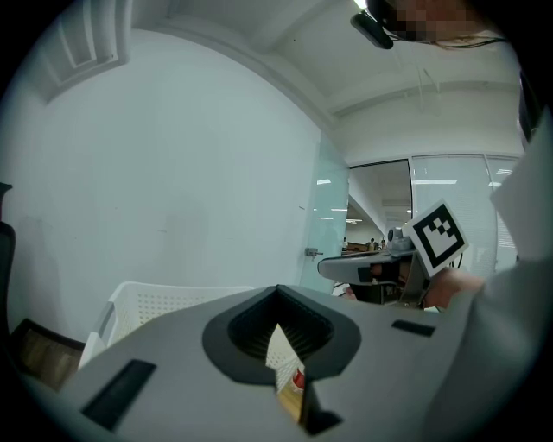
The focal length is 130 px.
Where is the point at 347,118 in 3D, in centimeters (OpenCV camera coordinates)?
(130.3, -187.8, 185.0)

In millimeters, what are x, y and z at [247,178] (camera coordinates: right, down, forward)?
(-202, -300, 876)

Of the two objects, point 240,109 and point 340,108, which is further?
point 340,108

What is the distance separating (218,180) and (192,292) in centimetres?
65.9

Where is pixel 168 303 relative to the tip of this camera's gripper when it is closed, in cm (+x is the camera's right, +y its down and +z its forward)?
(-27.2, 15.0, 12.4)

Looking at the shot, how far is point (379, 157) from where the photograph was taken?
147.8cm

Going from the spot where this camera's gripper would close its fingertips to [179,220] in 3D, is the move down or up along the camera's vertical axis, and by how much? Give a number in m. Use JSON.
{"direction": "up", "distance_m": 0.056}

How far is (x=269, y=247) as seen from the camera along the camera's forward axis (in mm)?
1040

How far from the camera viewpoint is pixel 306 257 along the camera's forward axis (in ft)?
3.780

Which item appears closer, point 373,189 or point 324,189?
point 324,189

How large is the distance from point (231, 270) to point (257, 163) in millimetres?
794

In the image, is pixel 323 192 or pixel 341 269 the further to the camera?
pixel 323 192

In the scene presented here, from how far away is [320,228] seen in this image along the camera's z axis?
132.9cm

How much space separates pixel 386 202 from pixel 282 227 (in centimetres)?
496.1

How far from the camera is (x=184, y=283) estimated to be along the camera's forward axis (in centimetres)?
64.4

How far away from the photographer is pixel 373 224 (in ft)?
13.111

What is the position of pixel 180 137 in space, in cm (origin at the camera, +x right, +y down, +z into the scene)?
(-55.3, -48.0, 57.3)

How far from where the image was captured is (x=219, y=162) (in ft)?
2.443

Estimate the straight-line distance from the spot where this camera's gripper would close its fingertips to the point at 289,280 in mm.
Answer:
1243

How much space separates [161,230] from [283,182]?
939mm

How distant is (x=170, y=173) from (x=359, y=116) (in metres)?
2.791

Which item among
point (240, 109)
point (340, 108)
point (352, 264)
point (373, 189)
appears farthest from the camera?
point (373, 189)

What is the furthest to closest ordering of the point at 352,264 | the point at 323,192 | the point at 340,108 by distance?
the point at 340,108 → the point at 323,192 → the point at 352,264

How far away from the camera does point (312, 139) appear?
51.86 inches

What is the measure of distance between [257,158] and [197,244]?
726mm

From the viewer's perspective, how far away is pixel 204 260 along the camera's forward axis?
0.726 m

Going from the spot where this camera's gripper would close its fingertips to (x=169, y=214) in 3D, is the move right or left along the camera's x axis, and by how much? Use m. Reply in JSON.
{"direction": "left", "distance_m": 0.585}
